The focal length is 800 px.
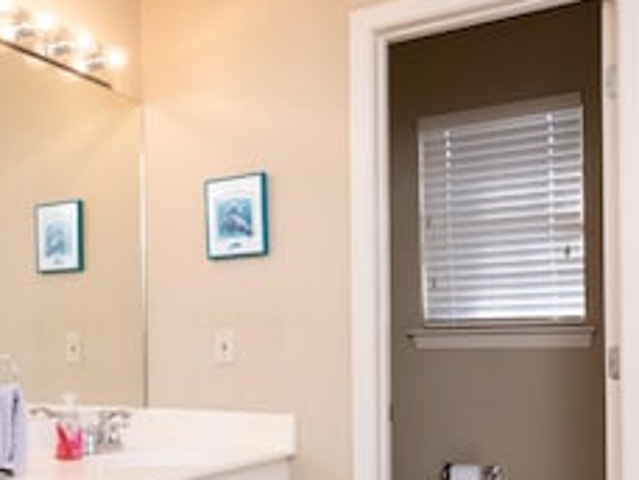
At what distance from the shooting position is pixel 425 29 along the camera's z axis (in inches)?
95.7

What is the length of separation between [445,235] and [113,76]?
1454 millimetres

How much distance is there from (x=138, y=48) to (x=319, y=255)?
101 centimetres

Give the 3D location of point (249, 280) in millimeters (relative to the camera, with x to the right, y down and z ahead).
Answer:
(-226, 131, 2488)

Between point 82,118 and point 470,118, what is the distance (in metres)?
1.55

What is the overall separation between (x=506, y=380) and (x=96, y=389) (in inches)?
62.4

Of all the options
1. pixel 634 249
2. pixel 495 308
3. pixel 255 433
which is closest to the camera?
pixel 634 249

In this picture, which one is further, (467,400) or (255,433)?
(467,400)

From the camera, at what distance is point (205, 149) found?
261 centimetres

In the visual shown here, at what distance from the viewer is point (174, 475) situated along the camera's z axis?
72.1 inches

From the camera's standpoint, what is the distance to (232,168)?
2.56 m

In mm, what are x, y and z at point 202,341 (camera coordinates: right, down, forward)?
(-383, 330, 2524)

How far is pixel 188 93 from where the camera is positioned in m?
2.68

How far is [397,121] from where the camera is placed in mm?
3466

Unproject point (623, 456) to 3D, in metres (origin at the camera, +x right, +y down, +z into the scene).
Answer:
(0.72, 0.53, 2.02)

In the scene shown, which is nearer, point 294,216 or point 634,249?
point 634,249

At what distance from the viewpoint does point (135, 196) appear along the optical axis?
2.66m

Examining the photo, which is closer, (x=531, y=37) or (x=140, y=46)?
(x=140, y=46)

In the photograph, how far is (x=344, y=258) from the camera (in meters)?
2.37

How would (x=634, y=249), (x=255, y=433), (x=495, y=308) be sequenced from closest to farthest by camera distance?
(x=634, y=249), (x=255, y=433), (x=495, y=308)

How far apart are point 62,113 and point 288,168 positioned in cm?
72

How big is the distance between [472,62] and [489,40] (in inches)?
3.8

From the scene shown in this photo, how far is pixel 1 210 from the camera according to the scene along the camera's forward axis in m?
2.24
